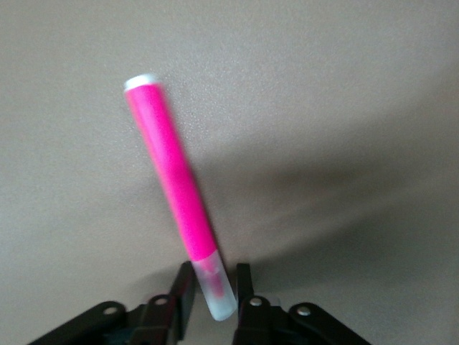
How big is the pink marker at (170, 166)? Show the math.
True size ≈ 13.6 cm
Edges: (138, 76), (224, 318)
Apparent size = √((224 - 138)² + (318 - 76)²) = 257 px
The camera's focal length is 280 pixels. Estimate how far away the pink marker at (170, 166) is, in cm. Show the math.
Depth = focal length × true size / apparent size = 280 × 13.6 / 257 = 14.8 cm
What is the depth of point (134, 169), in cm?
14.9
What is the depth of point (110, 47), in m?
0.141
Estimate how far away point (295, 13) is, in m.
0.133
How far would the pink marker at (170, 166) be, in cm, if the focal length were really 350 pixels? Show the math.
Depth = focal length × true size / apparent size = 350 × 13.6 / 257 = 18.5 cm
